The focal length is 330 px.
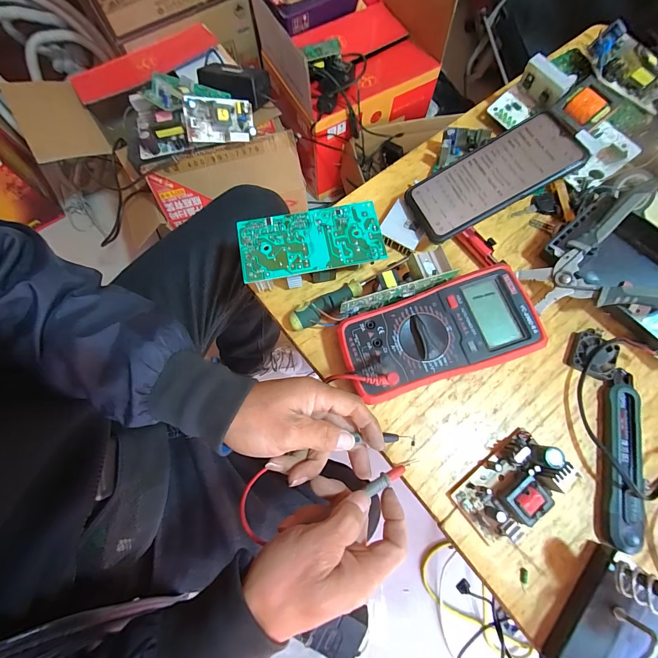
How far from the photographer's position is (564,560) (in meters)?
0.293

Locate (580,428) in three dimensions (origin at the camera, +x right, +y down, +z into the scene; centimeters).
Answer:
(25.0, 9.9, 32.5)

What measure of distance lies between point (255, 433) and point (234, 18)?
116.3cm

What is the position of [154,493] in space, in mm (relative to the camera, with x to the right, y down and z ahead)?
(-207, 195, 388)

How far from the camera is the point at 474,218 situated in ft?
1.122

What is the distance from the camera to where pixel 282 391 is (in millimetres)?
272

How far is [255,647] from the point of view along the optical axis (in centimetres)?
21.9

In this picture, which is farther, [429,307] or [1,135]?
[1,135]

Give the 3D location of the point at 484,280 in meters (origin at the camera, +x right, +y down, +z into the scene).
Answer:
(0.151, -0.047, 0.318)

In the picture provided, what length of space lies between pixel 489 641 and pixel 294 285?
87.2 centimetres

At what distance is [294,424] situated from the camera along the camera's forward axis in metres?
0.260

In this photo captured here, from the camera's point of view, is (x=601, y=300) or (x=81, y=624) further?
(x=601, y=300)

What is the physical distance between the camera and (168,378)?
10.45 inches

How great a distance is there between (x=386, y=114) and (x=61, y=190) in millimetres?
1015

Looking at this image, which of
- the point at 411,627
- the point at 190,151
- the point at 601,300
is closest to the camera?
the point at 601,300

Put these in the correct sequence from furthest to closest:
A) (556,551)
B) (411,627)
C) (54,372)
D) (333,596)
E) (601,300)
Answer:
(411,627) → (601,300) → (556,551) → (54,372) → (333,596)

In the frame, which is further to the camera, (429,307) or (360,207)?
(360,207)

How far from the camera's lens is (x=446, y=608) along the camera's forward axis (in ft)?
2.399

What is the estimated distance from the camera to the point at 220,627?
22.3 cm

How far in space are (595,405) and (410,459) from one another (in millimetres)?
198

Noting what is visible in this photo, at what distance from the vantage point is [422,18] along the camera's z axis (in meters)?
0.827

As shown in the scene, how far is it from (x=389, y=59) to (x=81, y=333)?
1.030m

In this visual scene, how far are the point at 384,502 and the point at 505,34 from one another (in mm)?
1251
